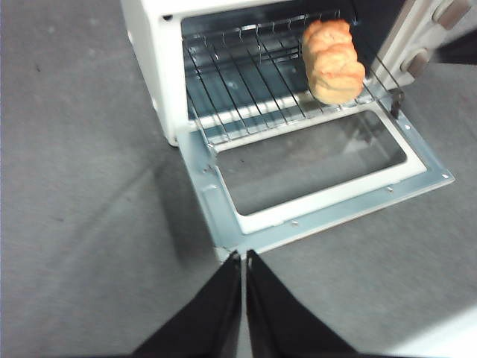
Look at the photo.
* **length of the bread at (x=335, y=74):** 9.5 centimetres
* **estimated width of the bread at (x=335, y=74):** 5.8 centimetres
